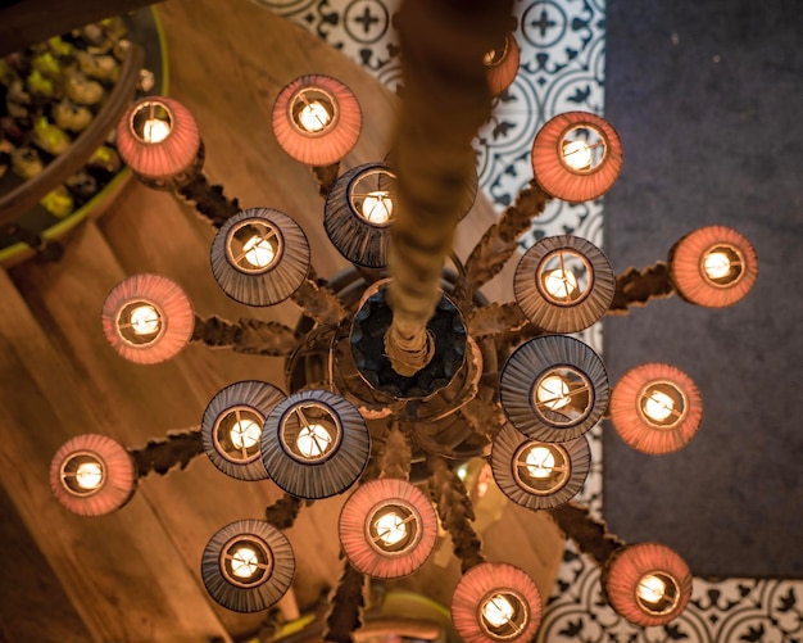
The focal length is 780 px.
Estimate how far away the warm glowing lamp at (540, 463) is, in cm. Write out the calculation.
Endpoints: (490, 464), (591, 464)
Physical size ≈ 16.1 cm
Size in pixels = 591 - 490 = 101 px
Distance = focal length * physical size / size in pixels = 780 * 16.1 / 101 = 124.3 cm
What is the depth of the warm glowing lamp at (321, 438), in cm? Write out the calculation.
Endpoints: (260, 444), (370, 444)
Physical size ≈ 15.8 cm
Size in pixels = 370 - 260 = 110 px
Distance = focal length * physical size / size in pixels = 780 * 15.8 / 110 = 112.0 cm
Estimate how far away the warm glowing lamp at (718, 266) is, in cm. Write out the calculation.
Endpoints: (668, 266), (757, 266)
Physical size ≈ 15.9 cm
Size in pixels = 757 - 668 = 89 px
Distance = focal length * physical size / size in pixels = 780 * 15.9 / 89 = 139.3 cm
